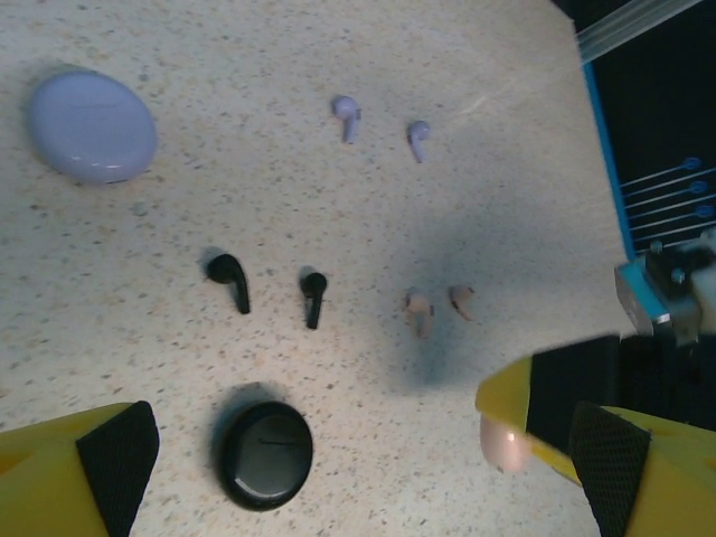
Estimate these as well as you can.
- To move the lid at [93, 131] closer to the middle of the picture, which way would it have to go, right or left?
- Right
- If the lid got shoved away from the earbud at [347, 109], would it move to the right from the camera's view?
- No
- Were both items moved onto the same ray from the camera without changing their distances, which would be the occluder, the lid or the earbud at [347, 109]?
- The lid
- A time-of-flight sensor at the camera times light round trips. Which gives the longer round trip: the lid or the earbud at [347, 109]?
- The earbud
